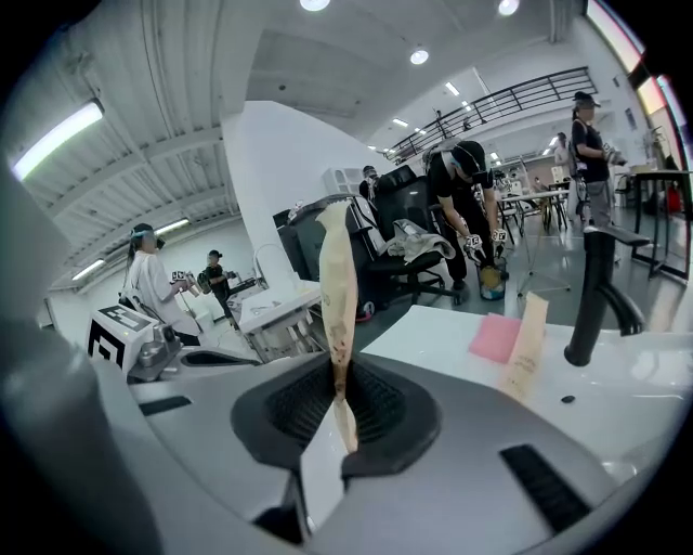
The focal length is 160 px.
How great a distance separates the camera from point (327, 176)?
2.498 meters

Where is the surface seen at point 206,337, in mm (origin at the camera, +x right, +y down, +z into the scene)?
(-3121, 1437, 2907)

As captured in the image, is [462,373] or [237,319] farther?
[237,319]

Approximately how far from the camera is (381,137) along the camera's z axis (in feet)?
17.879

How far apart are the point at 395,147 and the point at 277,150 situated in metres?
5.283

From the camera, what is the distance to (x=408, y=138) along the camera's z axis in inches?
179.80

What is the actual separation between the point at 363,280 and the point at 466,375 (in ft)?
3.707

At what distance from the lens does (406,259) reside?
1.015m

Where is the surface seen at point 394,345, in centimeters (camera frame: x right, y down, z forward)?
(10.0, 14.3, 30.6)

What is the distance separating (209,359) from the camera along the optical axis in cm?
13.7

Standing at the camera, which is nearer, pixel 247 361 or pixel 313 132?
pixel 247 361

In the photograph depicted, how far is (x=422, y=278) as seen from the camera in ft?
4.259

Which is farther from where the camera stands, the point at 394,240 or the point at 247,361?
the point at 394,240

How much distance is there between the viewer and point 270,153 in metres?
2.000

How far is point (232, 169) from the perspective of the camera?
122.8 centimetres

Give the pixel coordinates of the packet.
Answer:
[337, 283]

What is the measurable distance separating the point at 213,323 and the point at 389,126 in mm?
8986

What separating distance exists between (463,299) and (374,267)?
742 millimetres
